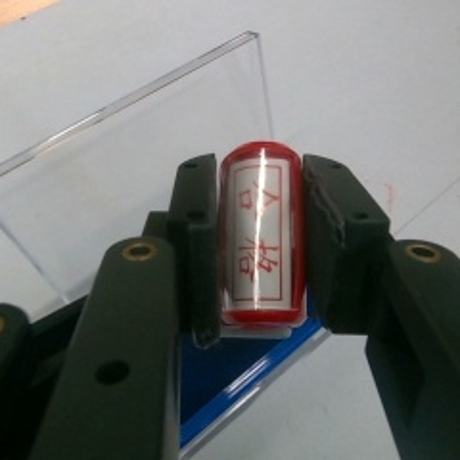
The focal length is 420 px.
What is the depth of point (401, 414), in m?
0.072
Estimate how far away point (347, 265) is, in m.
0.085
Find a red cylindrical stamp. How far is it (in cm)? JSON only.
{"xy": [261, 188], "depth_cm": 10.6}
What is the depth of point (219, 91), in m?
0.289
